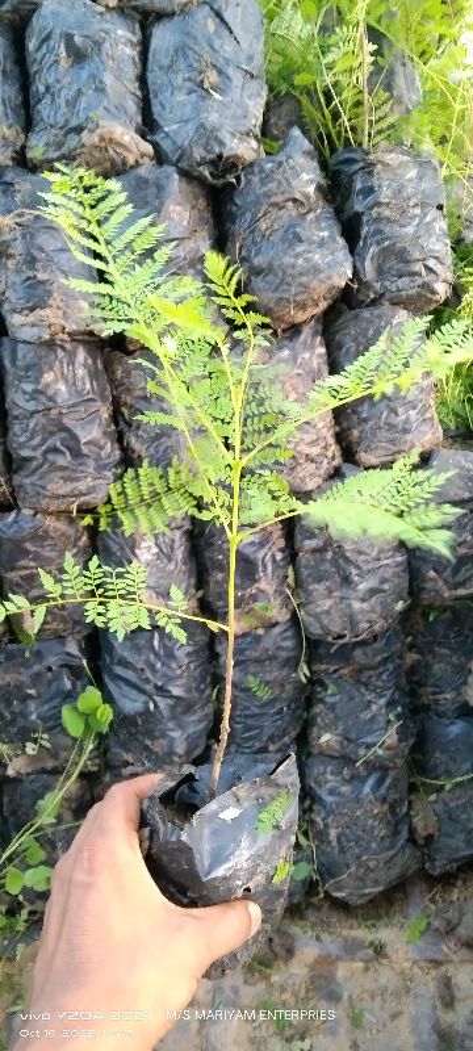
(1) is the surface at <250, 633> nearer to camera compared to the black polybag with soil at <229, 850>
Write 1 for yes and 0 for no.
Solution: 0
(2) is the surface at <224, 809> nearer to camera compared to the surface at <288, 74>
Write 1 for yes and 0 for no.
Solution: 1
(3) does the surface at <456, 620> sit further than 38 cm away from the lens
Write 1 for yes and 0 for no.
Solution: 1
